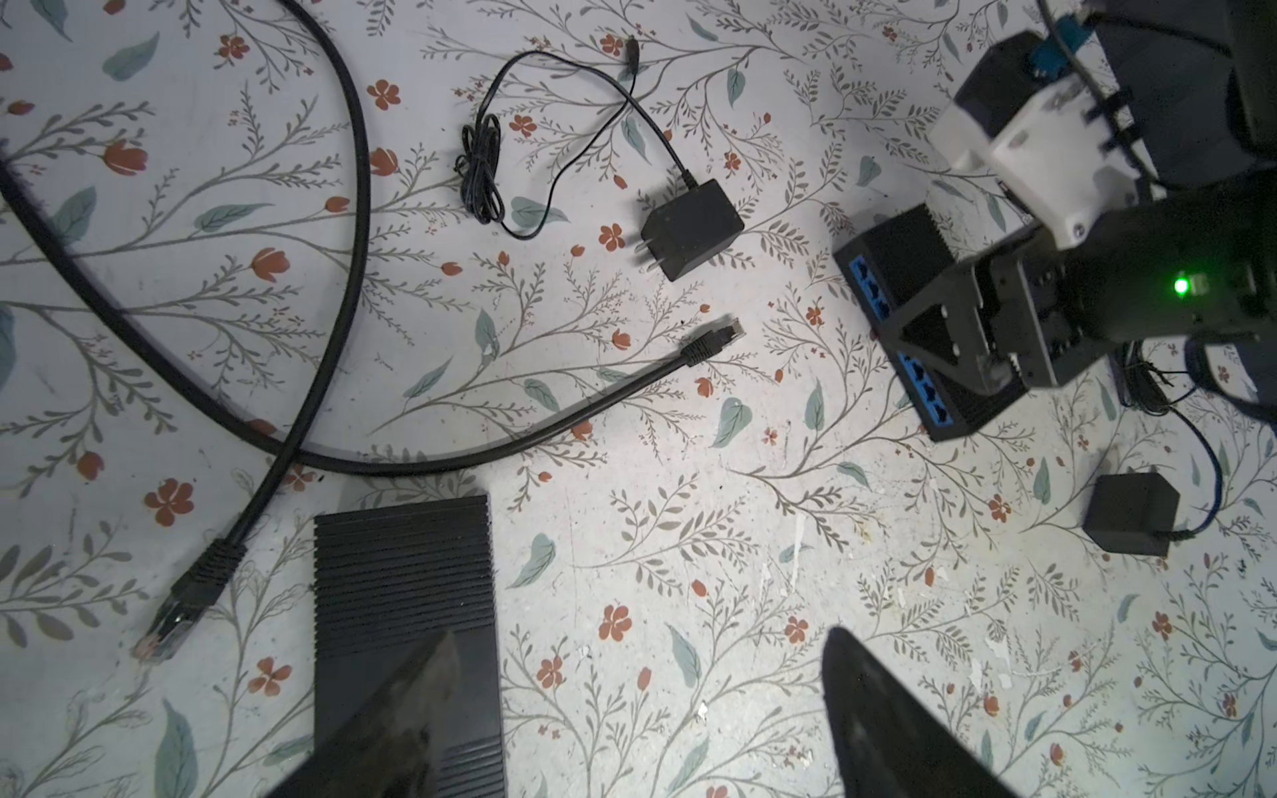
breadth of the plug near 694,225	3.8 cm
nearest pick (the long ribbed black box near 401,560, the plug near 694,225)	the long ribbed black box
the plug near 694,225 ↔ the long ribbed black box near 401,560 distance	21.4 cm
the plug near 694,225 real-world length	5.5 cm
